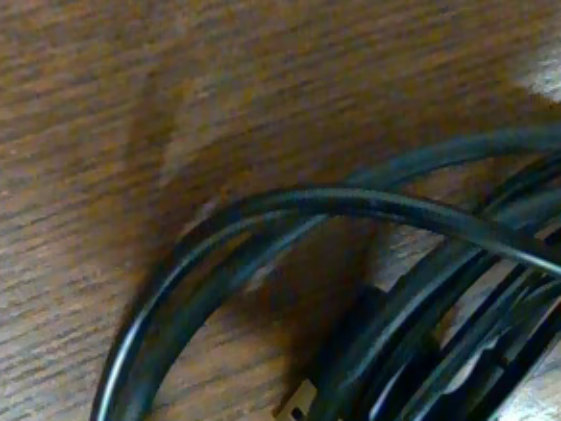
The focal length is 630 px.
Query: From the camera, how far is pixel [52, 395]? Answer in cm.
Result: It's 8.9 cm away.
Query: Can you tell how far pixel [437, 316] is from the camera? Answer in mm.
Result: I'd estimate 93 mm.
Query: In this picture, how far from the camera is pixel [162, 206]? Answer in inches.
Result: Approximately 3.3 in.
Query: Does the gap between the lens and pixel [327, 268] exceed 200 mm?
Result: no
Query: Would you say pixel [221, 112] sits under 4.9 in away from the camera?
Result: yes
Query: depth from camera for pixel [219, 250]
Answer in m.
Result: Close to 0.088 m.
